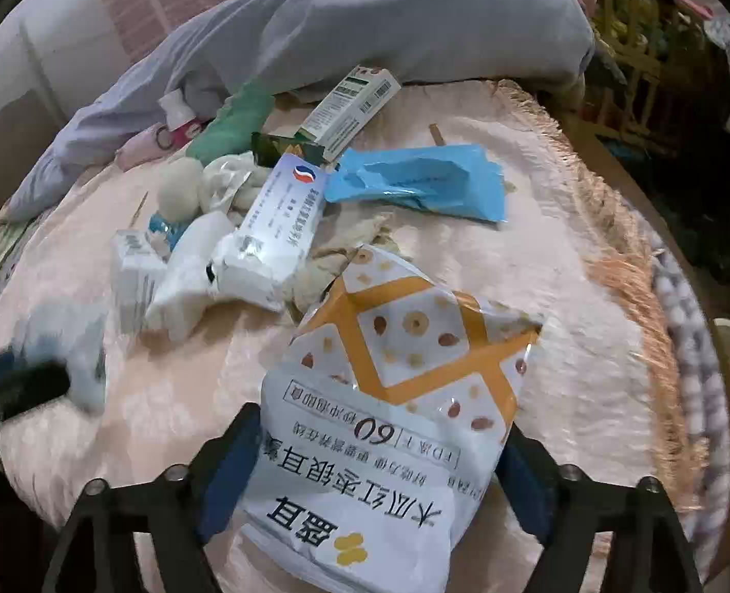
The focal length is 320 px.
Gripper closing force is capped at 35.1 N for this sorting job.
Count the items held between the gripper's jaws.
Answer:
One
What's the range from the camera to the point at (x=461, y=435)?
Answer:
About 3.2 inches from the camera.
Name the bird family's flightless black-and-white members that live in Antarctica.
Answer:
Penguins
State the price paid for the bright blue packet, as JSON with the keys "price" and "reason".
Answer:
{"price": null, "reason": "The photo does not show what was paid for it"}
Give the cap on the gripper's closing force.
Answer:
35.1 N
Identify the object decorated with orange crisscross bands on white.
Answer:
A food pouch
